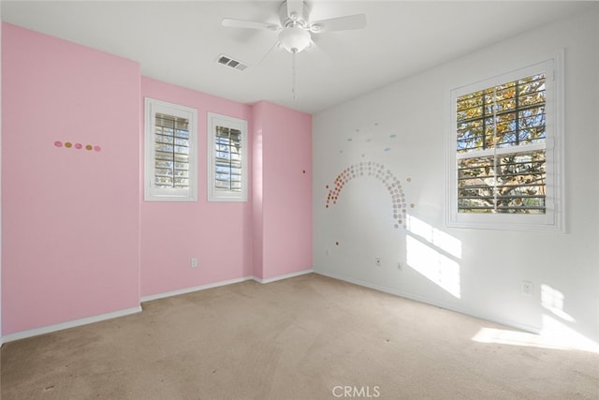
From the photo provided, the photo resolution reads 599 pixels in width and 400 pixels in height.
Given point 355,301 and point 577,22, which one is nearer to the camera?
point 577,22

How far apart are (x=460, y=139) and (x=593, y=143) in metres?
0.98

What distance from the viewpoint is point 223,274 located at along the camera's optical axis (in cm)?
396

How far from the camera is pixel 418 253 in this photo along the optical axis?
128 inches

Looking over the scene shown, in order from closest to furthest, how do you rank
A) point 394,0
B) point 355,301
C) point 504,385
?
point 504,385, point 394,0, point 355,301

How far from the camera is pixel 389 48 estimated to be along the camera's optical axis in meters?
2.71

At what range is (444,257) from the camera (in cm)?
303

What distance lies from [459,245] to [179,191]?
11.0 feet

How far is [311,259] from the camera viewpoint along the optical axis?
4711 mm

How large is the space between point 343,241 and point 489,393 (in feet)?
8.52

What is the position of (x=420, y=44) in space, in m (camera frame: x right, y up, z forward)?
(1.16, 1.48, 2.65)

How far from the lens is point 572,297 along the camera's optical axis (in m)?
2.25

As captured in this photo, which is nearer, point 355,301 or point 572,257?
point 572,257

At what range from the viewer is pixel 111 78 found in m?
2.83

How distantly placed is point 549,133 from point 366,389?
2523mm

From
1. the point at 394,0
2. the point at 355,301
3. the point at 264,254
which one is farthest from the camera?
the point at 264,254

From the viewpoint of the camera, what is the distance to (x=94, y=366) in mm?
1981

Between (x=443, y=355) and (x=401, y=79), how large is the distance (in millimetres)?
2954

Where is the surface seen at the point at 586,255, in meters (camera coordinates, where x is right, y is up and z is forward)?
(2.27, -0.44, 2.20)

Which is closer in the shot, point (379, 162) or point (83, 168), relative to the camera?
point (83, 168)

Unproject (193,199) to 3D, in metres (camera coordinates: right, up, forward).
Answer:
(-1.41, 0.01, 3.68)

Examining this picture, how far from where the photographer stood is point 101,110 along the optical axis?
9.10 feet

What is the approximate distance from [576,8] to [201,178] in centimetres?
402
